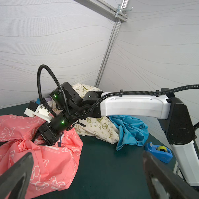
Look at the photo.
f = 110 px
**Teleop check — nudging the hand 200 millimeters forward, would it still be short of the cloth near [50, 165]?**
No

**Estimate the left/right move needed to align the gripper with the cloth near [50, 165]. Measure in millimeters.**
Estimate: 94 millimeters left.

